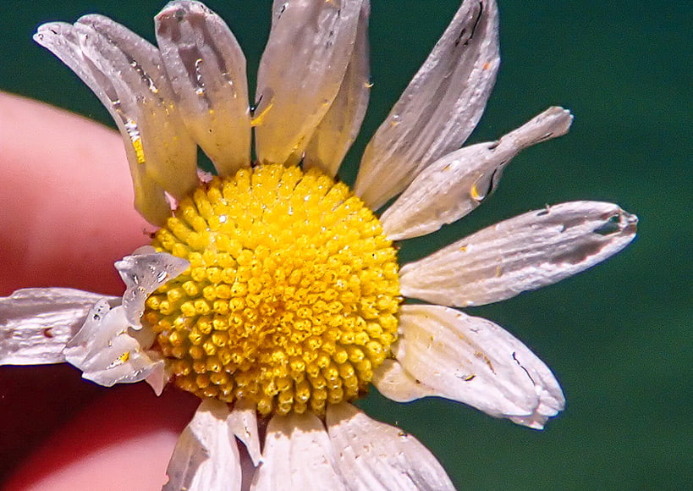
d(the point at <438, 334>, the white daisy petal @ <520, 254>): 0.2 inches
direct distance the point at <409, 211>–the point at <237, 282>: 0.4 inches
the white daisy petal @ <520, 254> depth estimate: 1.8 inches
